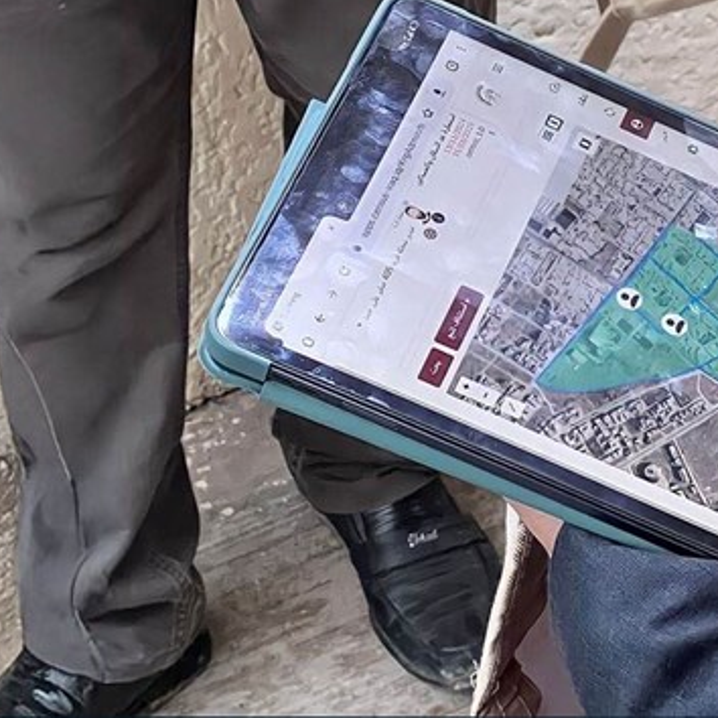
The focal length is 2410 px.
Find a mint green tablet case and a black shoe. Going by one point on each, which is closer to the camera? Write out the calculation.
Mint green tablet case: at (392, 441), depth ≈ 73.1 cm
Black shoe: at (424, 583), depth ≈ 125.0 cm
Compare the depths: 73.1 < 125.0
Closer to the camera: mint green tablet case
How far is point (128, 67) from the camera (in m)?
1.00
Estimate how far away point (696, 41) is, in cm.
143.4
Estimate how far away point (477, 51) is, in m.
0.79
